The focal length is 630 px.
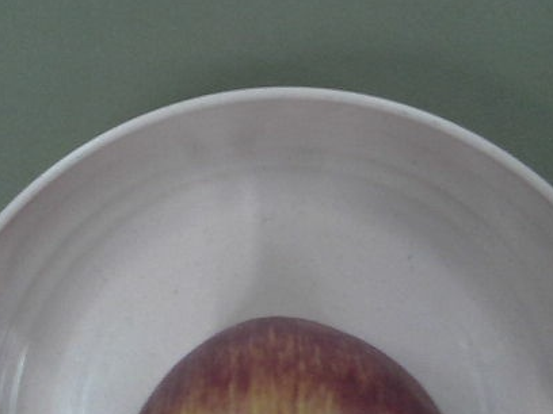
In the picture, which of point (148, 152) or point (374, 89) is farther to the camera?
point (374, 89)

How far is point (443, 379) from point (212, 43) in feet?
0.389

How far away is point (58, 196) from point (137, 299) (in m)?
0.039

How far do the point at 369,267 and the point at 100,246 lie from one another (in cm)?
7.7

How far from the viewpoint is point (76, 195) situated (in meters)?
0.167

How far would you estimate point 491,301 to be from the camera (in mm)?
183

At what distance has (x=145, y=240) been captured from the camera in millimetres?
181

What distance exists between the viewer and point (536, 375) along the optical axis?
0.606 ft

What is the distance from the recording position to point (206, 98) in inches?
6.29

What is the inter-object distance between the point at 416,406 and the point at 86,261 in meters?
0.098

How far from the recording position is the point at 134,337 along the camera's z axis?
0.605 ft

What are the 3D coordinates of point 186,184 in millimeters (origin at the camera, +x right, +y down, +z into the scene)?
(-26, -6, 178)

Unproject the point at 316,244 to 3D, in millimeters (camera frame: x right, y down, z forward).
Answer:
(11, 11, 184)

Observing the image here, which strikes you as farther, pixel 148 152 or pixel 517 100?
pixel 517 100

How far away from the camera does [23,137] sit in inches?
7.32

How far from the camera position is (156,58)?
185 millimetres

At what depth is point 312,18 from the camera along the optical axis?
7.31 inches

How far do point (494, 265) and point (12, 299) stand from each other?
0.134 meters

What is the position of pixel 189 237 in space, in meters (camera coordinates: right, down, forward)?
(-0.025, 0.009, 0.183)

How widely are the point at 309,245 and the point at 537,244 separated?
60 mm
